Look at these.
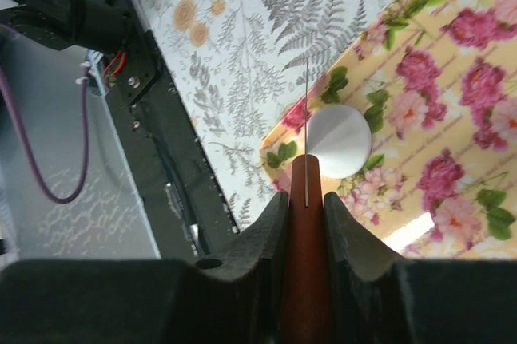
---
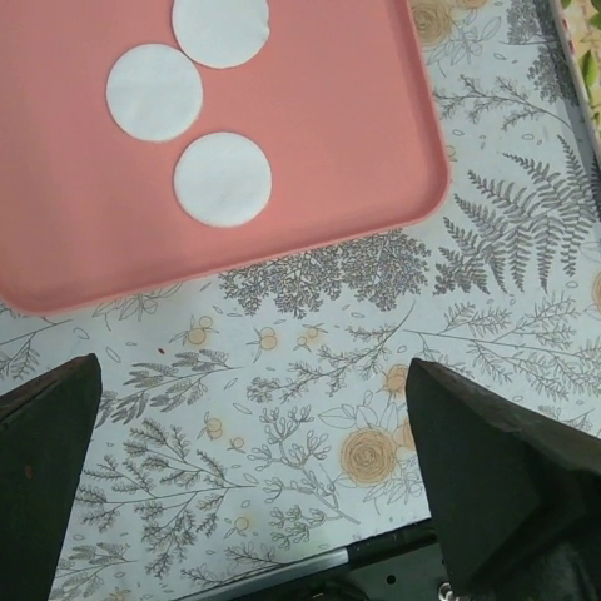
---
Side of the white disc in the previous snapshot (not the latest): right.
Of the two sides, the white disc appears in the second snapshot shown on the left.
